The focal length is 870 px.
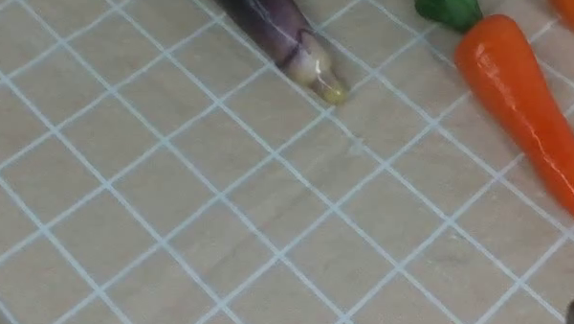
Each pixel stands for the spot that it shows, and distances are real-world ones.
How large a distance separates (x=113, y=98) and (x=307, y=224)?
0.139 meters

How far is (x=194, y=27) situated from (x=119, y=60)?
0.165ft

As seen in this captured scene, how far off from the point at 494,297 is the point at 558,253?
44 mm

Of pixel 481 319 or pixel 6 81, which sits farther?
pixel 6 81

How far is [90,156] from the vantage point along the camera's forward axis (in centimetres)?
48.5

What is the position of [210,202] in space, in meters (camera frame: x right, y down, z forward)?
(-0.041, 0.022, 0.469)

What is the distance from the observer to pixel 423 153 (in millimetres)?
484

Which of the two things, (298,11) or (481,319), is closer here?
(481,319)

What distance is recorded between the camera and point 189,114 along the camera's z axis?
0.498 metres

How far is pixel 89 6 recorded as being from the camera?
21.30 inches

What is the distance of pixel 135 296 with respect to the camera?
441 mm

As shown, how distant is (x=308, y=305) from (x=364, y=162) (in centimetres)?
9.0

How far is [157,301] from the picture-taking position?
440 mm

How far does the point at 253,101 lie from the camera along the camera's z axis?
1.649 ft

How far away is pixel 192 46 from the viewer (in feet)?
1.721

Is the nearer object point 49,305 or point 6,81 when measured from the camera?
point 49,305

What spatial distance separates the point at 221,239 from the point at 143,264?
1.65 inches

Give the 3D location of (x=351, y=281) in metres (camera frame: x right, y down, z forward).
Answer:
(0.033, 0.061, 0.444)

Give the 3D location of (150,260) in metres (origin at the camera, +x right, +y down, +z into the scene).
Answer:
(-0.070, 0.051, 0.452)

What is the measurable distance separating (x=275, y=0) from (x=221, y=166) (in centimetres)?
10.3

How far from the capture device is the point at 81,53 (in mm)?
523
